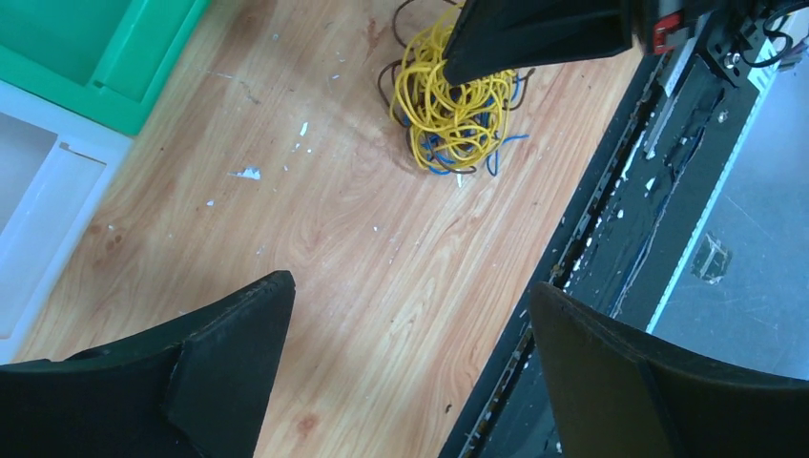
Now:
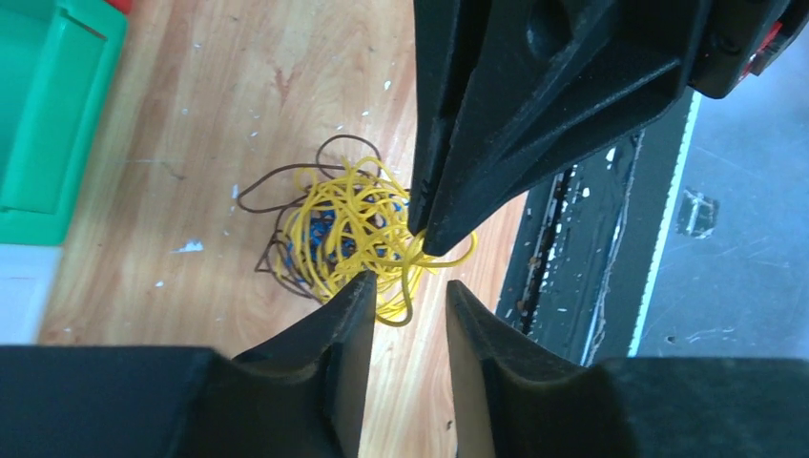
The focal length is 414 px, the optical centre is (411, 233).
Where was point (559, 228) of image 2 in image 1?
[589, 242]
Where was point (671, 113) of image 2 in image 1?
[711, 157]
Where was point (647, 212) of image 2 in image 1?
[669, 246]
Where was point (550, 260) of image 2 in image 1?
[574, 271]
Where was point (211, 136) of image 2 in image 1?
[294, 68]
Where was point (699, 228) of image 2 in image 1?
[710, 273]
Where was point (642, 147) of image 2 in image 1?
[679, 184]
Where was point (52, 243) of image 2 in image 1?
[128, 133]
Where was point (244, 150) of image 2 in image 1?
[322, 90]
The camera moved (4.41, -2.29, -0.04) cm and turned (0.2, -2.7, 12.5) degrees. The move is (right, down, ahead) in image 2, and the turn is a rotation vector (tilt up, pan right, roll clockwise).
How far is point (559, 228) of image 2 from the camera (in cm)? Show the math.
Match in image 1: (589, 242)
Lens distortion: small
Corrected for the turn = (589, 242) rotated by (-0.2, 2.7, -12.5) degrees = (610, 202)
Disparity in x = 610 - 559 = 51 px
Pixels from centre = 610 - 411 = 199 px
Depth = (focal length · move right - pixels from centre · move ahead) / disparity = (414 · 4.41 - 199 · (-0.04)) / 51 = (1825.74 - (-7.96)) / 51 = 1833.7 / 51 = 36.0 cm
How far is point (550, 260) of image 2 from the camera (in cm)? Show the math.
Match in image 1: (574, 271)
Lens distortion: small
Corrected for the turn = (574, 271) rotated by (-0.2, 2.7, -12.5) degrees = (602, 234)
Disparity in x = 602 - 550 = 52 px
Pixels from centre = 602 - 411 = 191 px
Depth = (focal length · move right - pixels from centre · move ahead) / disparity = (414 · 4.41 - 191 · (-0.04)) / 52 = (1825.74 - (-7.64)) / 52 = 1833.38 / 52 = 35.3 cm
